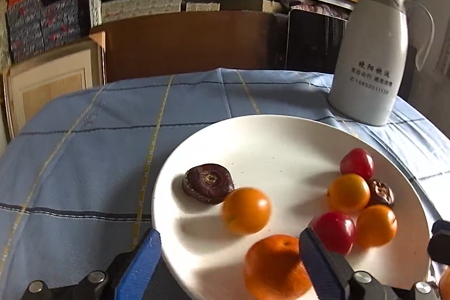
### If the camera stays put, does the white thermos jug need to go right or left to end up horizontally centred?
Left.

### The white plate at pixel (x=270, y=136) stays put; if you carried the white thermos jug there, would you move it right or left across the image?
Left.

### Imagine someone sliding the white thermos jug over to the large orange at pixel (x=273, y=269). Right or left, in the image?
Left.

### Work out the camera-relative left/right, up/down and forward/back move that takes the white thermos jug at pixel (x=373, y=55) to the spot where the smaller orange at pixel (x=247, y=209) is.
Left by 23.6 cm / down by 22.8 cm / back by 14.1 cm.

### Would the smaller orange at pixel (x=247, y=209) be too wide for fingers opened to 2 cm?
Yes.

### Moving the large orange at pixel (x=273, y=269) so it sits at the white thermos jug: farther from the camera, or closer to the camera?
Farther.

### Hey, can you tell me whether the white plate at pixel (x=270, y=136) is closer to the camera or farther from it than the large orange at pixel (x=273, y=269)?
Farther.

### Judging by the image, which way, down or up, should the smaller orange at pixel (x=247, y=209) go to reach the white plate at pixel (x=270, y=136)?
Up.

